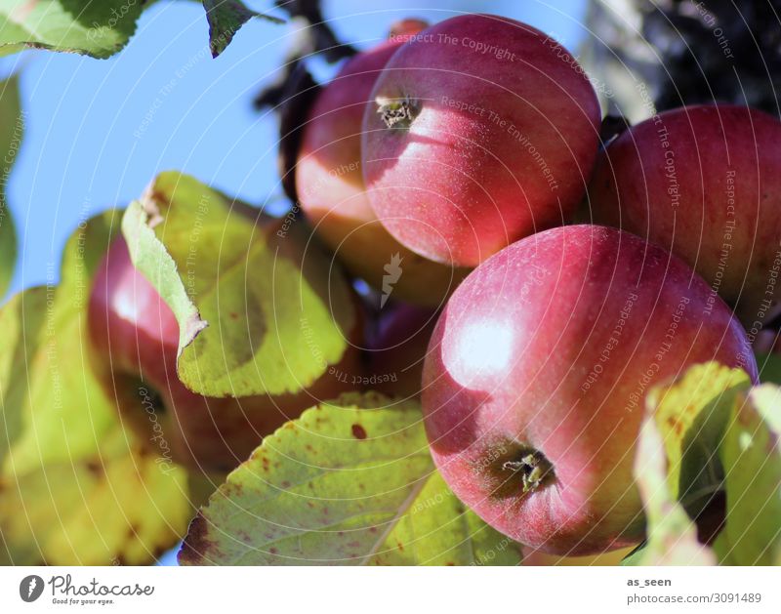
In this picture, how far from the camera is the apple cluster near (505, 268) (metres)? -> about 0.276 m
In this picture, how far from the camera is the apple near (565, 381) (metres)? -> about 0.262 m
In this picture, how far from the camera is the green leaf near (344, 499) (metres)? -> about 0.307 m
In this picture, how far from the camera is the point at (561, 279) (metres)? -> about 0.269 m
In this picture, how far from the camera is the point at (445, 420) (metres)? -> about 0.278 m
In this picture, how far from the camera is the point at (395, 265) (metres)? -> about 0.323 m
